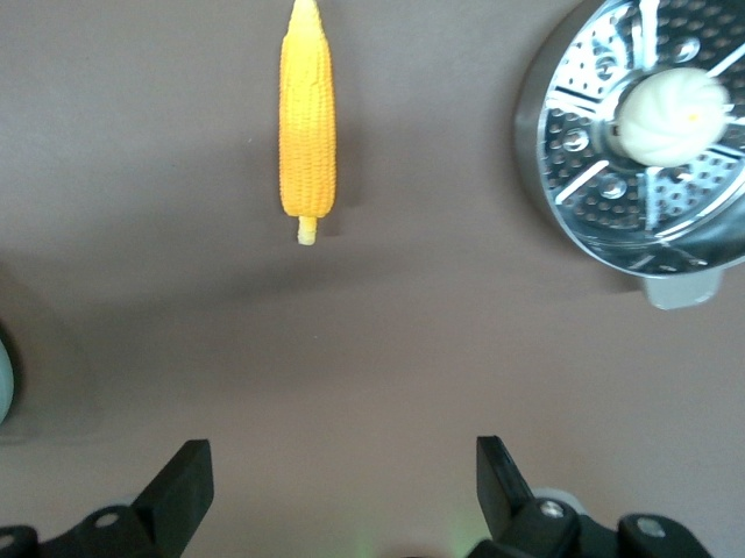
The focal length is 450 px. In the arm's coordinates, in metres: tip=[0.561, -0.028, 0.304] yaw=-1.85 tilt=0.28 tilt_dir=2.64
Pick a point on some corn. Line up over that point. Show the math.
Corn: pixel (306, 80)
Going straight down, the gripper lands at: (380, 225)
Gap right in the image ~ -0.057 m
Gap up in the image ~ 0.131 m
Image right, in the arm's axes = (cos(yaw), sin(yaw)) = (cos(-1.85), sin(-1.85)) = (-0.276, -0.961)
Image up, in the arm's axes = (-sin(yaw), cos(yaw)) = (0.961, -0.276)
Move = gap right * image right + gap up * image up = -0.057 * (-0.276, -0.961) + 0.131 * (0.961, -0.276) = (0.142, 0.019) m
Target = tip + move = (0.561, -0.028) + (0.142, 0.019) = (0.703, -0.009) m
Distance to move = sqrt(0.142**2 + 0.019**2) = 0.143 m
Lined up to begin with (within 0.02 m)? 0.143 >= 0.02, so no
